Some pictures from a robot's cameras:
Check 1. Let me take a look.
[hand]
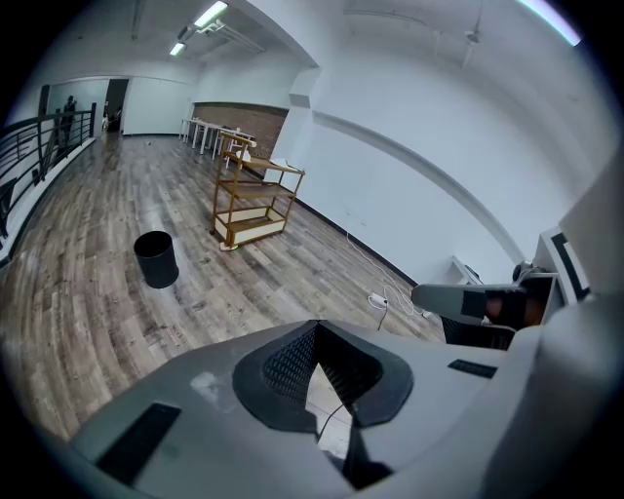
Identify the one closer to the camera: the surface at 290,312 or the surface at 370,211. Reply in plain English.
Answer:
It looks like the surface at 290,312 is nearer.
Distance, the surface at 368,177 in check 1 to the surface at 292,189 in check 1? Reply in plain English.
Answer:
About 4.2 feet apart.
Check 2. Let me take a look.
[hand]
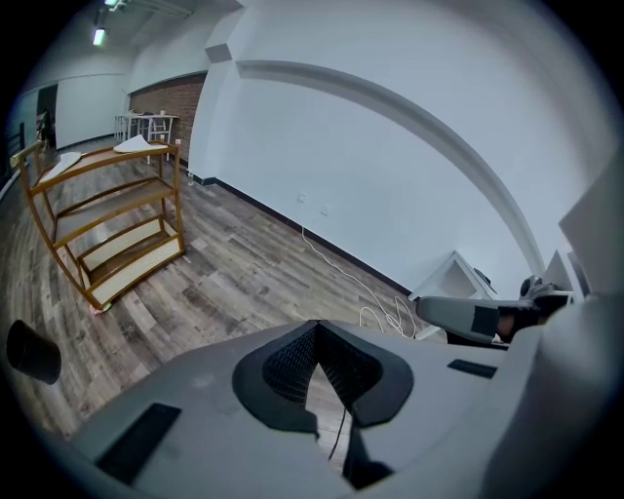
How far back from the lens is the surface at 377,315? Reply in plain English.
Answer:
Estimated at 3.8 feet.
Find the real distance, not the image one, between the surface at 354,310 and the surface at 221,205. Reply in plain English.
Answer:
Looks like 5.4 feet.
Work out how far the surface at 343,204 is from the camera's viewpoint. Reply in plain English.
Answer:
I'd estimate 4.3 feet.
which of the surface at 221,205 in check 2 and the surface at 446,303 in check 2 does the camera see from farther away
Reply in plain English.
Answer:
The more distant is the surface at 221,205 in check 2.
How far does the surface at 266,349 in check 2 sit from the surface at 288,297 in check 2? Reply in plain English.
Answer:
Around 3.1 feet, point to point.
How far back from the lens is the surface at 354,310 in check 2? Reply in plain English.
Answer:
3.6 feet from the camera.
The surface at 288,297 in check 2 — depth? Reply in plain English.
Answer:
Close to 3.1 feet.
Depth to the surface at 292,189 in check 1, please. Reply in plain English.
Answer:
Somewhere near 8.1 feet.
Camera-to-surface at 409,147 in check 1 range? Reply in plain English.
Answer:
4.6 feet.
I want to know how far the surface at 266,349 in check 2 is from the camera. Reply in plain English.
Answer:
Its depth is about 0.2 feet.
